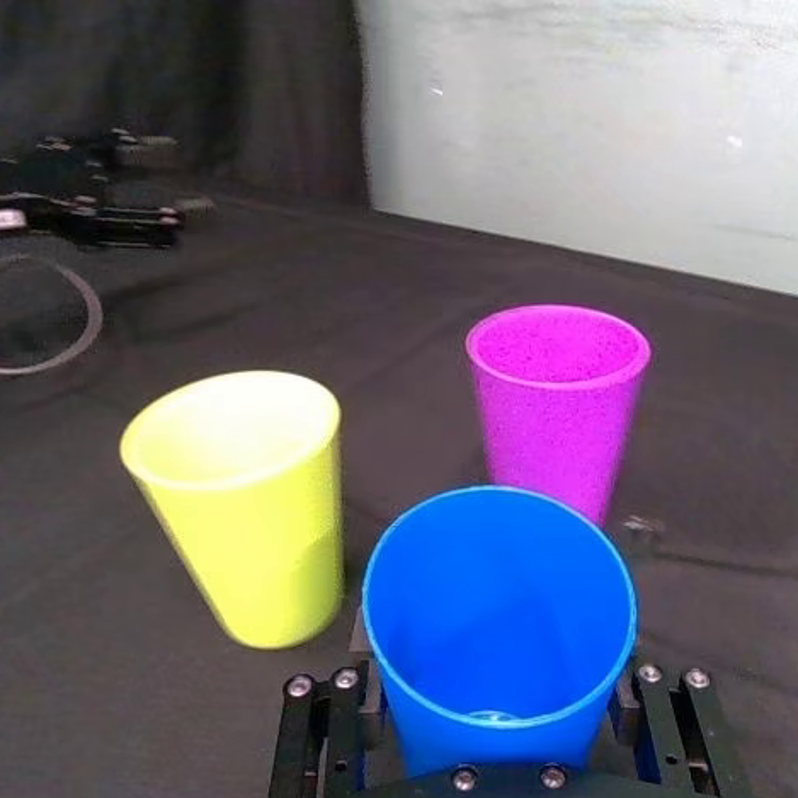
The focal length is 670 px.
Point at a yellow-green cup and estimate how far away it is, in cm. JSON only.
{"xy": [232, 458], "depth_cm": 23.4}
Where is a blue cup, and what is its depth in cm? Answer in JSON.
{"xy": [501, 599], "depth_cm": 17.9}
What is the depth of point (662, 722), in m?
0.15
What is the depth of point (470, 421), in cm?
35.1
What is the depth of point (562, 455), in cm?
23.6
